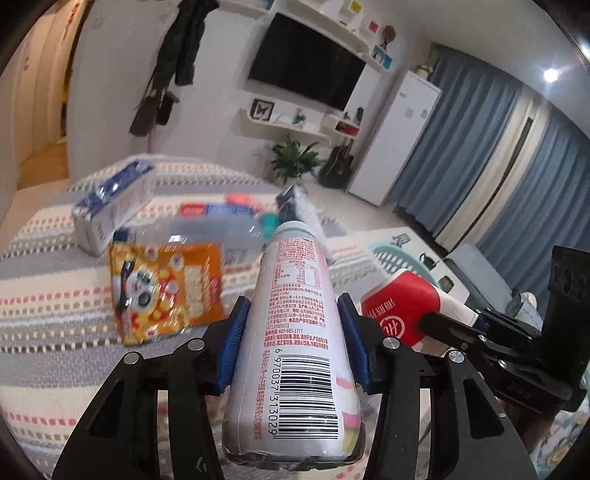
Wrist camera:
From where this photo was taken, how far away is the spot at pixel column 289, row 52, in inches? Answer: 52.8 in
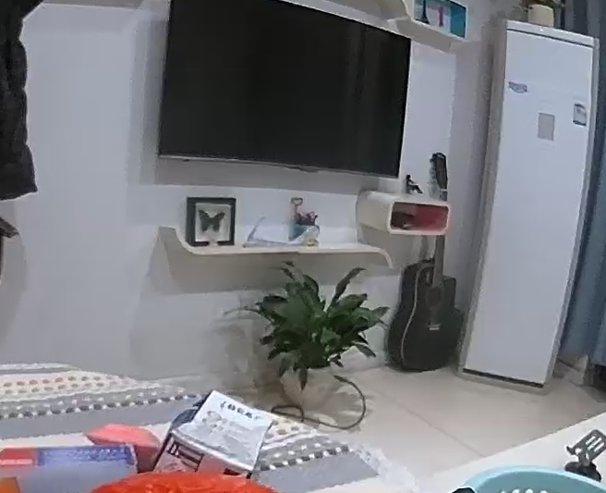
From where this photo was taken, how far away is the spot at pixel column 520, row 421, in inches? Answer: 90.0 in
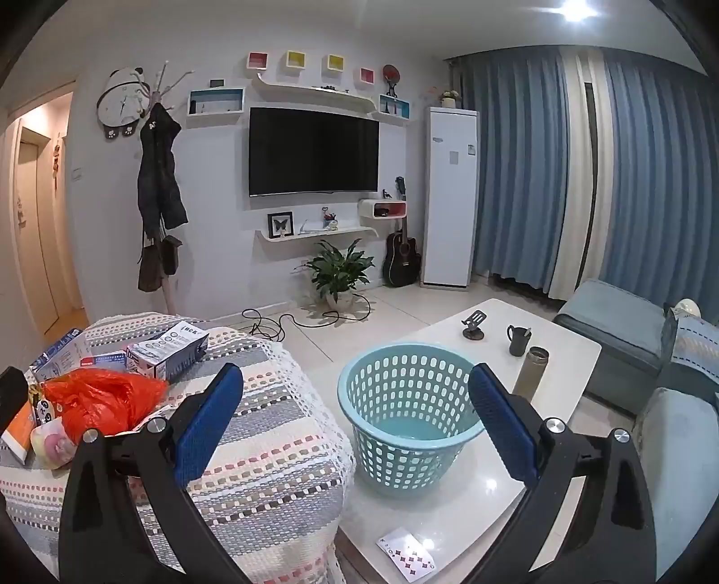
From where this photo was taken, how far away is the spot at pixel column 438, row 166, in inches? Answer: 88.8 in
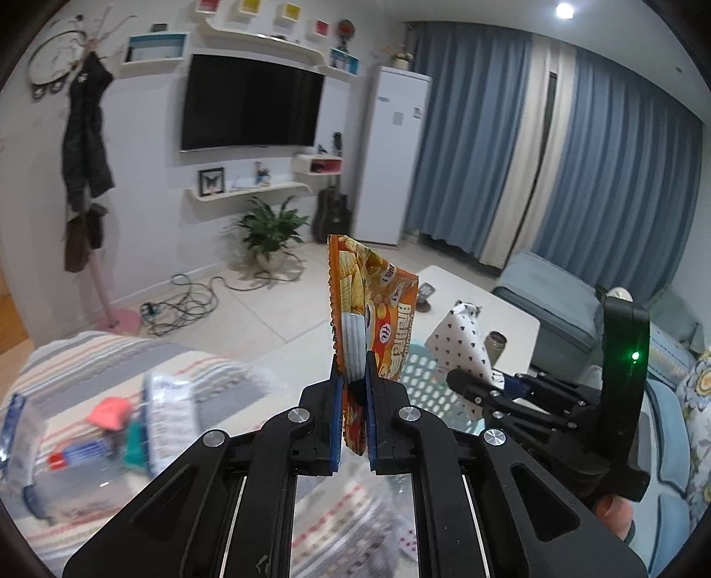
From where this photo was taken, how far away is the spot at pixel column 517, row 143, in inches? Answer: 71.6 in
